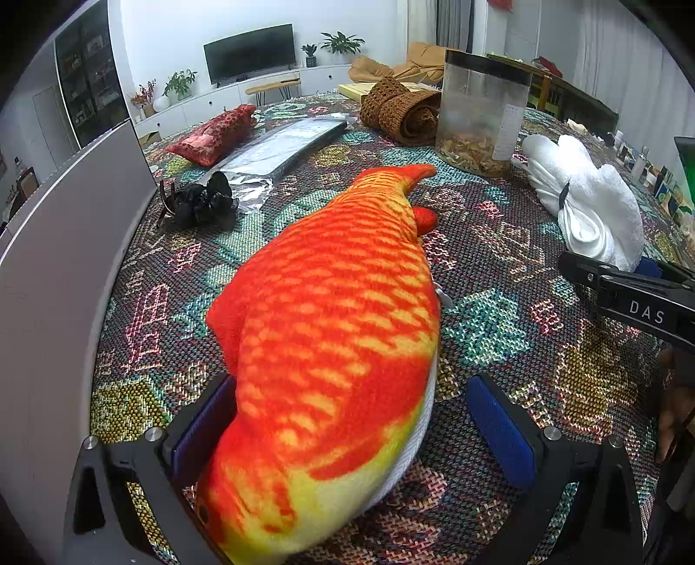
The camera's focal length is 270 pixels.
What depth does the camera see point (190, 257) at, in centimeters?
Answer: 15.4 centimeters
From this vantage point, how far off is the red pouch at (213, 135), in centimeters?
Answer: 22.8 centimeters
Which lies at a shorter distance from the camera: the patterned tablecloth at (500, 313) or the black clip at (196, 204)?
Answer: the patterned tablecloth
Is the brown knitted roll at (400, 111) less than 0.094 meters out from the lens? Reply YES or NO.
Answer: NO
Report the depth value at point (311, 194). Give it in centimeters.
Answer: 18.6 centimeters
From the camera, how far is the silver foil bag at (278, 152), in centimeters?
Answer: 21.8 centimeters
